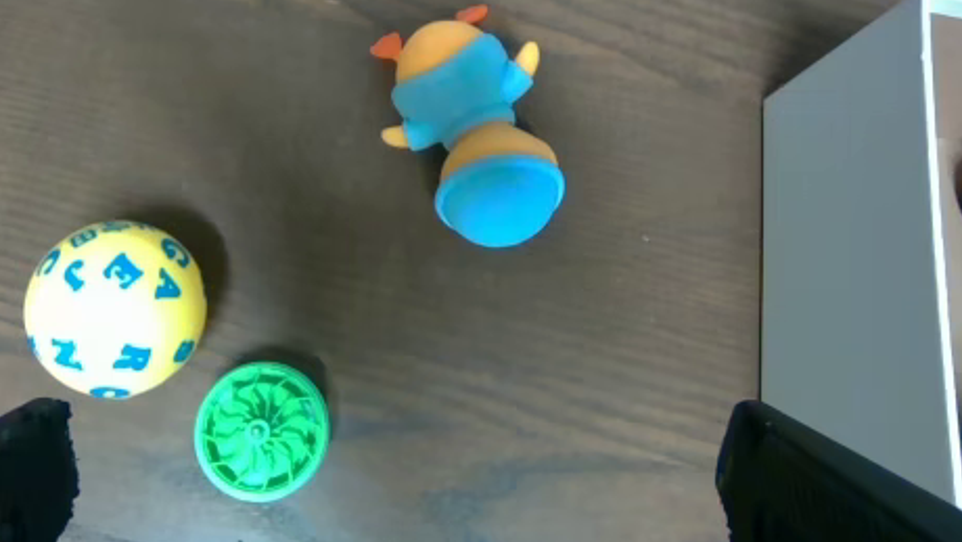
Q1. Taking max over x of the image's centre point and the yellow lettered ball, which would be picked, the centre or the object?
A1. the centre

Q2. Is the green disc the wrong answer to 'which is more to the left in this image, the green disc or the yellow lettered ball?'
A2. yes

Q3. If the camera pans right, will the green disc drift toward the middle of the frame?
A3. no

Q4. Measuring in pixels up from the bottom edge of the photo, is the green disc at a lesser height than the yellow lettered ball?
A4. yes

